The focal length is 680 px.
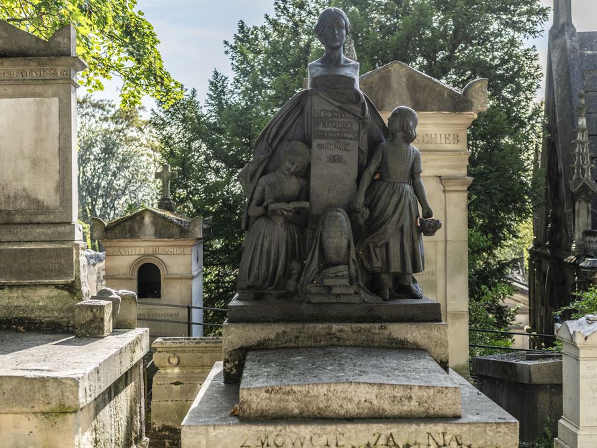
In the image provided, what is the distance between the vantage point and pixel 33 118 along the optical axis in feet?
22.6

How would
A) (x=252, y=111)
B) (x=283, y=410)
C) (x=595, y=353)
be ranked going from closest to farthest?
(x=283, y=410) < (x=595, y=353) < (x=252, y=111)

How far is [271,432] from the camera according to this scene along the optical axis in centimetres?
382

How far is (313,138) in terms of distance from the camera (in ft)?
17.7

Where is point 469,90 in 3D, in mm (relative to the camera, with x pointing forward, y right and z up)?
(8159, 2051, 1601)

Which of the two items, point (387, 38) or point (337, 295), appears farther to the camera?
point (387, 38)

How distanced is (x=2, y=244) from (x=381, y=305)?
400cm

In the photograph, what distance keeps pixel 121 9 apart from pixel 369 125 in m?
8.85

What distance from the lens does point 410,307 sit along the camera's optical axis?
4.99m

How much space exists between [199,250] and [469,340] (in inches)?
198

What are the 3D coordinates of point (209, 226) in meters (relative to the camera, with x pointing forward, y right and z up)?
(12.84, -1.69, -0.04)

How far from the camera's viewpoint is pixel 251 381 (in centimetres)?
399

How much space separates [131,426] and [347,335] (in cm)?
243

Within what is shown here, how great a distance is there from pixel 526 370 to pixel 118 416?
4.01 m

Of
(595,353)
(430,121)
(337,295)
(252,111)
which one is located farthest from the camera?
(252,111)

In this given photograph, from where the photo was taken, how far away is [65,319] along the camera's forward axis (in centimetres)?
658

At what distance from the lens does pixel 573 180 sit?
42.8ft

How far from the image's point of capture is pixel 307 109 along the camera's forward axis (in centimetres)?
548

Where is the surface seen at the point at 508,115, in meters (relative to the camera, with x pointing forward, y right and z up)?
(15.26, 4.71, 2.44)

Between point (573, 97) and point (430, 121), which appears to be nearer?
point (430, 121)

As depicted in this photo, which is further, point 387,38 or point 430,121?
point 387,38

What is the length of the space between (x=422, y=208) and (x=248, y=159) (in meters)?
10.1

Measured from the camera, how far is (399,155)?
531cm
